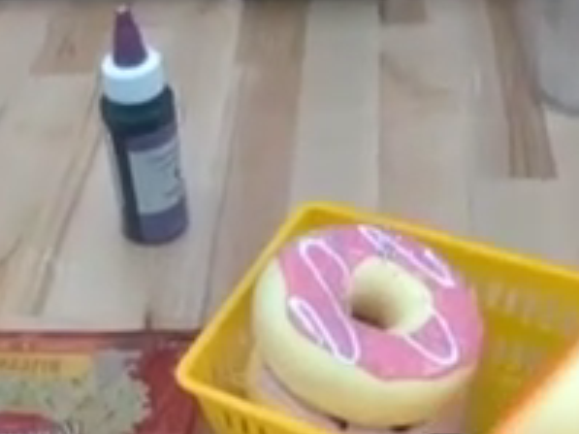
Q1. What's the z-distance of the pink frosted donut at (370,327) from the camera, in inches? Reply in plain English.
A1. From the viewpoint of this photo, the pink frosted donut at (370,327) is 13.4 inches away.

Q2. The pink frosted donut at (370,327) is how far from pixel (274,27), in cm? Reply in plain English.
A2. Between pixel (274,27) and the pink frosted donut at (370,327), the distance is 34.7 centimetres.

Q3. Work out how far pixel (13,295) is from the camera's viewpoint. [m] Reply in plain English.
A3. The camera is separated from pixel (13,295) by 0.451 metres.

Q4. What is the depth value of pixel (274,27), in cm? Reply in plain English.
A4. Pixel (274,27) appears at a camera distance of 64.3 centimetres.

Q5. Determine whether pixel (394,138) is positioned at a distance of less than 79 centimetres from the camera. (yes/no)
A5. yes

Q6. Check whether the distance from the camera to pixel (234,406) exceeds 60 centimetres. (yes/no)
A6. no

